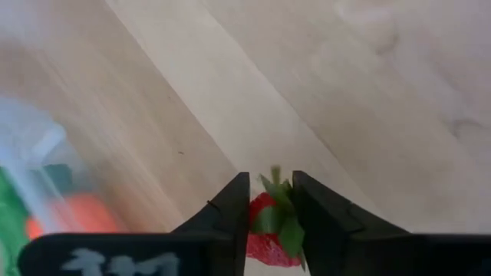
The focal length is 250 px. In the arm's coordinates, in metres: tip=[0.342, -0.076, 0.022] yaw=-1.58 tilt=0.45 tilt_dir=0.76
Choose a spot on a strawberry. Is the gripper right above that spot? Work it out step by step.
Strawberry: pixel (270, 225)
Going straight down, the gripper lands at: (284, 169)
Error right in the image ≈ 0.002 m
Error up in the image ≈ -0.015 m
Image right, in the arm's axes = (cos(yaw), sin(yaw)) = (cos(-1.58), sin(-1.58)) = (-0.009, -1.000)
Image up, in the arm's axes = (-sin(yaw), cos(yaw)) = (1.000, -0.009)
Move = error right × image right + error up × image up = 0.002 × (-0.009, -1.000) + (-0.015) × (1.000, -0.009) = (-0.015, -0.002) m
Goal = tip + move = (0.342, -0.076) + (-0.015, -0.002) = (0.327, -0.078) m
Distance to move = √((-0.015)² + (-0.002)²) = 0.015 m
Lined up (within 0.02 m)? 0.015 < 0.02, so yes
